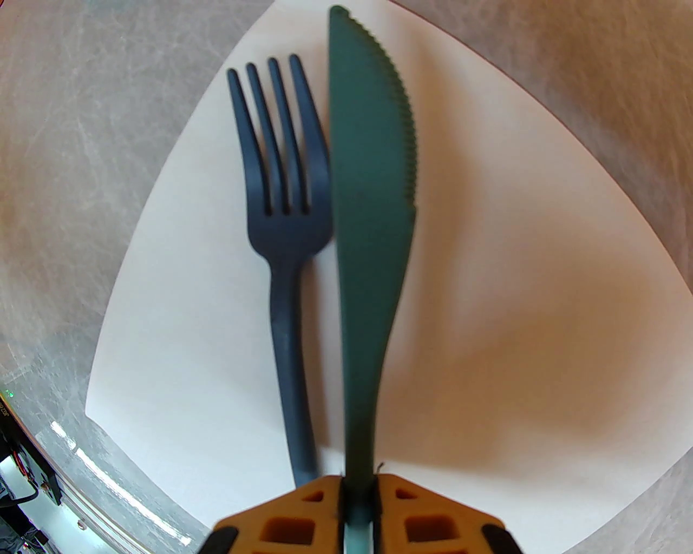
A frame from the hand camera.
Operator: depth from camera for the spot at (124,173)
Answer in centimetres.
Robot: approximately 10 cm
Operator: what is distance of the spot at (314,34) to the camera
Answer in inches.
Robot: approximately 3 in
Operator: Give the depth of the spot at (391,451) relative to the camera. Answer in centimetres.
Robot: approximately 10 cm
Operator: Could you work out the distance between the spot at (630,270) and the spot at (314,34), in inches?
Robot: approximately 4 in
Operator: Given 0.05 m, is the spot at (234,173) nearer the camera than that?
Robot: no
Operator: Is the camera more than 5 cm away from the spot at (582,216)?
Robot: yes
